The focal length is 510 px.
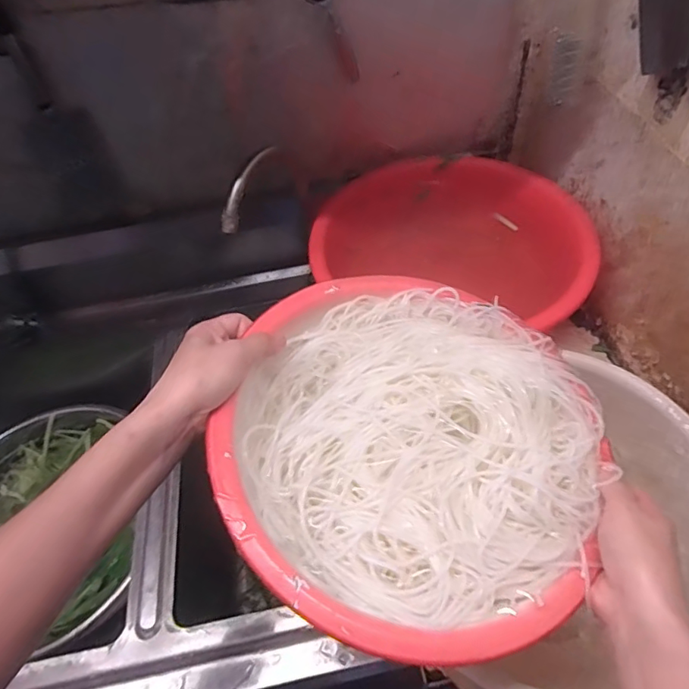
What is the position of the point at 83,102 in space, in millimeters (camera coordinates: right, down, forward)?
(-347, -323, 680)

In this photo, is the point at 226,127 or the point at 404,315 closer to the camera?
the point at 404,315

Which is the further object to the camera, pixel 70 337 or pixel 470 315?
pixel 70 337

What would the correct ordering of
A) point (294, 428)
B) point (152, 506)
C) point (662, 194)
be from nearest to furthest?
point (294, 428) → point (662, 194) → point (152, 506)

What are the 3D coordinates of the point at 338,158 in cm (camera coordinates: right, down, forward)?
(-0.9, -29.0, 78.3)

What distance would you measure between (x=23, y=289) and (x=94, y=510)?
2.088 feet

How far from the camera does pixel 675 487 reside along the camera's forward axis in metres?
0.487

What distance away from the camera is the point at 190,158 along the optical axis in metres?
0.749

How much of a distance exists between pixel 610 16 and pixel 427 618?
64.2 cm

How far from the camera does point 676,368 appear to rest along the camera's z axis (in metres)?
0.577

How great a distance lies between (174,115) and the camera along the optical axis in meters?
0.700

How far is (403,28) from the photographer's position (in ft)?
2.169

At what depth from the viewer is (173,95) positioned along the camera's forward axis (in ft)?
2.217

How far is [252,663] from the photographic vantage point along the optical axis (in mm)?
539

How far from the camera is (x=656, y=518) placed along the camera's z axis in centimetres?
33.9

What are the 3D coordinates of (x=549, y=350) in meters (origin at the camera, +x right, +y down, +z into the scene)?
(0.189, 0.005, 0.467)

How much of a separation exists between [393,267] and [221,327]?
1.474ft

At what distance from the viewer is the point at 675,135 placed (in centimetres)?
49.4

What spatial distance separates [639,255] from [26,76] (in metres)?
0.776

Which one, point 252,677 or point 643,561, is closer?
point 643,561

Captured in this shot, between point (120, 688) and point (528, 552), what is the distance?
0.445 metres

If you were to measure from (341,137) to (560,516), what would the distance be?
60.4cm

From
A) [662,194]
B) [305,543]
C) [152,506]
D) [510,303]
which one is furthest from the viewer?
[510,303]
